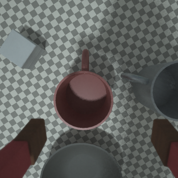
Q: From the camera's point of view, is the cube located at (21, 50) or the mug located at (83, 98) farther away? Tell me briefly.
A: Looks like the mug.
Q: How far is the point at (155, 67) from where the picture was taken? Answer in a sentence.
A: I'd say 22.0 cm.
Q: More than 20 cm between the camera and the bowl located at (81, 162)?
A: yes
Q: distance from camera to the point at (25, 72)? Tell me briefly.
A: About 29.3 cm from the camera.
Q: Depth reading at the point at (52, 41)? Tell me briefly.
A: Approximately 28.6 cm.
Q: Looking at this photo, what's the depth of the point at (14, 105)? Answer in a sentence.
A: Its depth is about 29.9 cm.
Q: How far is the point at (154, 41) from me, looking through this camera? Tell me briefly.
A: About 28.1 cm.
